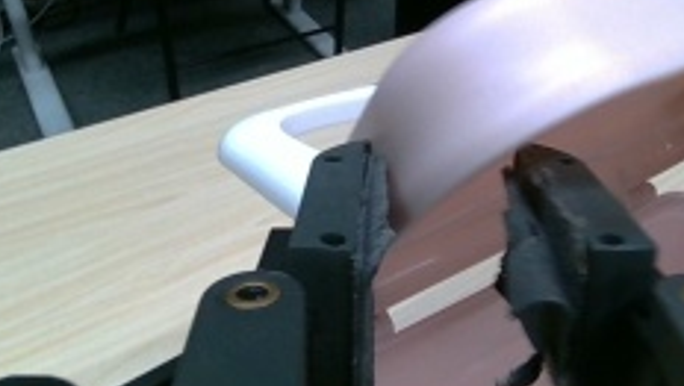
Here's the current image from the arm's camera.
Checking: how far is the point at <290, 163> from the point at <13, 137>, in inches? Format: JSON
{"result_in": 59.3}
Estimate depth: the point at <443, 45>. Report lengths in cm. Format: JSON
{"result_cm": 9.0}
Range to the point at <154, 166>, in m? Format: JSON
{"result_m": 0.493}
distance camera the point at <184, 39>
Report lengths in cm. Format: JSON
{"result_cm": 185.6}
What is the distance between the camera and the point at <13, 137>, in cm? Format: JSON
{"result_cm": 149.1}
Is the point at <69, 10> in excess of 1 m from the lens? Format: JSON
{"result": true}
